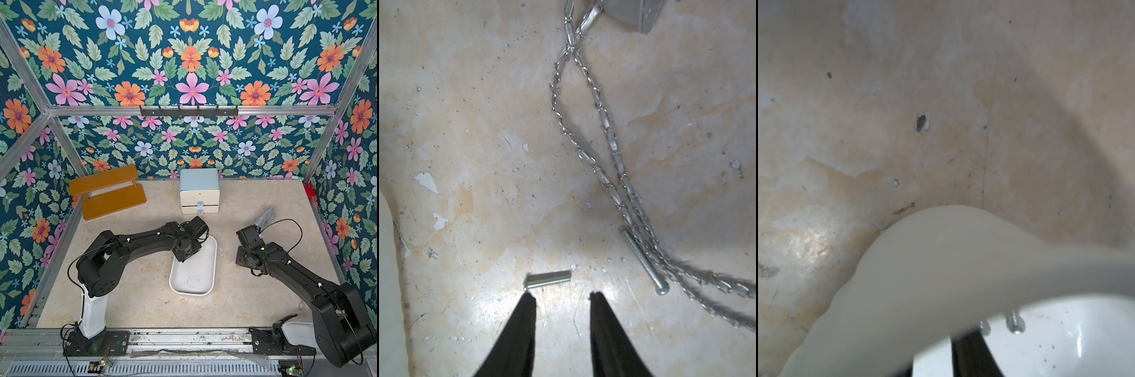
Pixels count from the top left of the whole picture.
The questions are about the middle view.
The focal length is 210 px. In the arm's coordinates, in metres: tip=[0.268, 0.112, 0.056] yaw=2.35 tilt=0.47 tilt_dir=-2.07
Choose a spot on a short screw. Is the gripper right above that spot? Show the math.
Short screw: at (549, 280)
Where the gripper would land: (561, 266)
Error right in the picture ≈ -0.008 m
Error up in the picture ≈ -0.010 m
Picture right, in the arm's axes = (cos(yaw), sin(yaw)) = (cos(2.35), sin(2.35)) = (-0.703, 0.711)
Picture up, in the arm's axes = (-sin(yaw), cos(yaw)) = (-0.711, -0.703)
Move = error right * picture right + error up * picture up = -0.008 * (-0.703, 0.711) + (-0.010) * (-0.711, -0.703) = (0.013, 0.001) m
Target = tip + move = (0.268, 0.112) + (0.013, 0.001) = (0.281, 0.113) m
Length of the move = sqrt(0.013^2 + 0.001^2) = 0.013 m
Lined up (within 0.02 m)? 0.013 < 0.02, so yes
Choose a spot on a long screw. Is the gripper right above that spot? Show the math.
Long screw: at (642, 259)
Where the gripper would land: (561, 266)
Error right in the picture ≈ 0.051 m
Error up in the picture ≈ 0.007 m
Picture right, in the arm's axes = (cos(yaw), sin(yaw)) = (cos(2.35), sin(2.35)) = (-0.703, 0.711)
Picture up, in the arm's axes = (-sin(yaw), cos(yaw)) = (-0.711, -0.703)
Move = error right * picture right + error up * picture up = 0.051 * (-0.703, 0.711) + 0.007 * (-0.711, -0.703) = (-0.041, 0.031) m
Target = tip + move = (0.268, 0.112) + (-0.041, 0.031) = (0.227, 0.143) m
Length of the move = sqrt((-0.041)^2 + 0.031^2) = 0.051 m
Lined up (within 0.02 m)? 0.051 >= 0.02, so no
